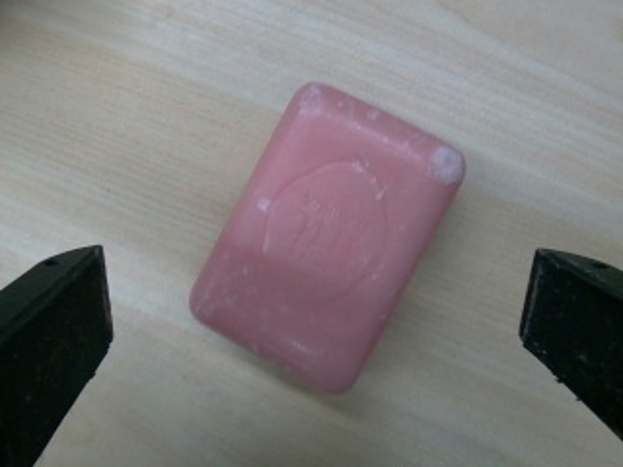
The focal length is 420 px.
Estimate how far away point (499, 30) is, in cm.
13.7
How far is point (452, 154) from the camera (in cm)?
10.9
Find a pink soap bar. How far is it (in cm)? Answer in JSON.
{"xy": [355, 181], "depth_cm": 11.1}
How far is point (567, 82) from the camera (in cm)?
13.4
